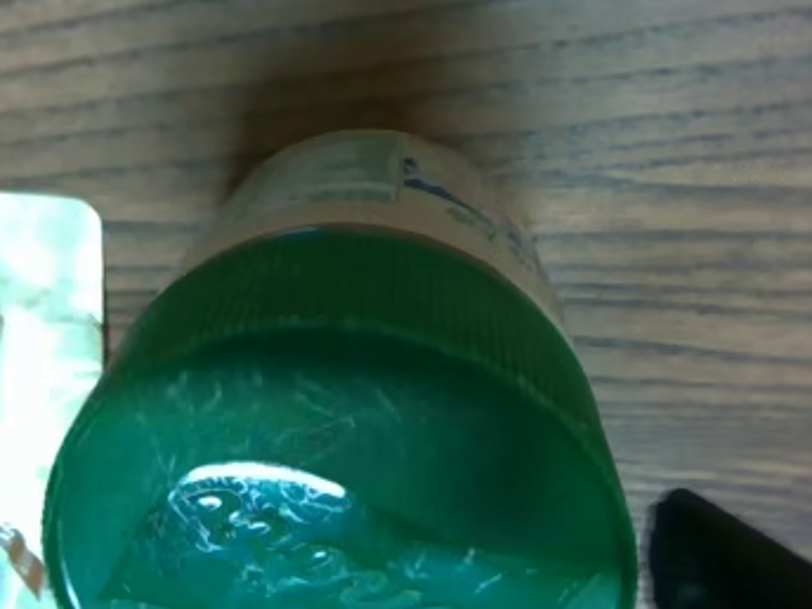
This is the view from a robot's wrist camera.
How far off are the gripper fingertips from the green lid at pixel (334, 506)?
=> 2.3 cm.
